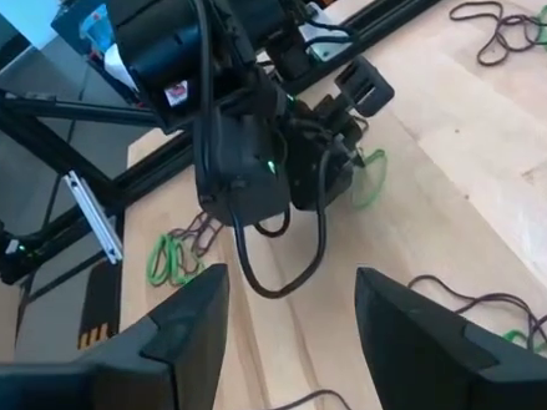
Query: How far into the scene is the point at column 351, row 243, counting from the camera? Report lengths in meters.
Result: 0.404 meters
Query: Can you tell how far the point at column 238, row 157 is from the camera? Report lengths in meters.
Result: 0.264 meters
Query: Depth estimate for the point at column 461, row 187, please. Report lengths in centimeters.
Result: 38.0 centimeters
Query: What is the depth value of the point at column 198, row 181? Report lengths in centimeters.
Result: 26.2 centimeters
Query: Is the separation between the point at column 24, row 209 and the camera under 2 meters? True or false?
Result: false
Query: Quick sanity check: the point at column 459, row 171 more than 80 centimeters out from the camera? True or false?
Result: false
